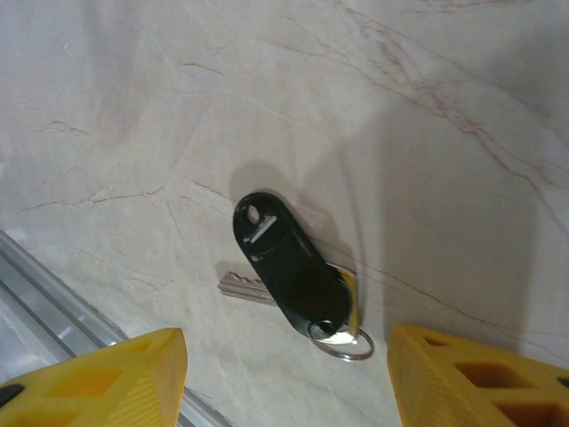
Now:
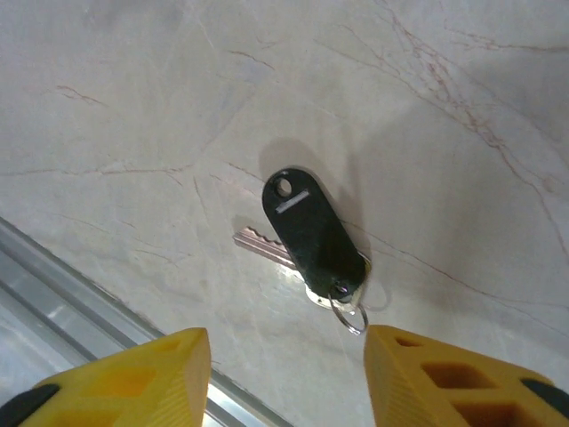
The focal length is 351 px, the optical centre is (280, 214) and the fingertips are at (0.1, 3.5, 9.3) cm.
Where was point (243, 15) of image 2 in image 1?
[190, 24]
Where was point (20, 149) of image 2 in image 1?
[31, 185]
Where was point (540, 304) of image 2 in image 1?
[558, 335]
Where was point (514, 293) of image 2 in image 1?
[521, 320]
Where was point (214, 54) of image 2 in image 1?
[170, 69]
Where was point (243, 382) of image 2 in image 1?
[234, 419]
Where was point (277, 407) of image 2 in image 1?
out of view
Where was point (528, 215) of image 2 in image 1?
[526, 217]
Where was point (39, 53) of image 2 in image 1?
[35, 92]
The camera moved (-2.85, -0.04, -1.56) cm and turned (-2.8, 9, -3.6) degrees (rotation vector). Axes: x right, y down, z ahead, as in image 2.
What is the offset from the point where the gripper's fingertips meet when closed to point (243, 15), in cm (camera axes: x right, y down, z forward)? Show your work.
In image 1: (190, 24)
Lens distortion: small
With the camera's turn undone = (190, 24) rotated by (2.8, -9, 3.6) degrees = (139, -17)
Parallax in x = 139 - 243 = -104 px
Pixels from centre = 139 - 280 = -141 px
Depth = (focal length * move right - pixels from centre * move ahead) / parallax = (351 * (-2.85) - (-141) * (-1.56)) / (-104) = (-1000.35 - 219.96) / (-104) = -1220.31 / (-104) = 11.7 cm
Right of the camera = (x - centre x) * depth / focal length = (243 - 280) * 11.7 / 351 = -1.2 cm
Down from the camera = (y - centre y) * depth / focal length = (15 - 214) * 11.7 / 351 = -6.6 cm
From the fingertips = (right, down, depth) - fingertips = (-1.2, -6.6, 11.7) - (0.1, 3.5, 9.3) = (-1.3, -10.1, 2.4) cm
Would the fingertips close on that exact spot? no
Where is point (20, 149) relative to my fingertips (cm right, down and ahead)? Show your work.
In image 1: (31, 185)
Lens distortion: small
With the camera's turn undone = (31, 185) rotated by (2.8, -9, 3.6) degrees = (-62, 142)
Parallax in x = -62 - 20 = -82 px
Pixels from centre = -62 - 280 = -342 px
Depth = (focal length * move right - pixels from centre * move ahead) / parallax = (351 * (-2.85) - (-342) * (-1.56)) / (-82) = (-1000.35 - 533.52) / (-82) = -1533.87 / (-82) = 18.7 cm
Right of the camera ~ -14.1 cm
Down from the camera ~ -3.5 cm
From the fingertips = (right, down, depth) - fingertips = (-14.1, -3.5, 18.7) - (0.1, 3.5, 9.3) = (-14.2, -7.0, 9.4) cm
Would the fingertips close on that exact spot? no
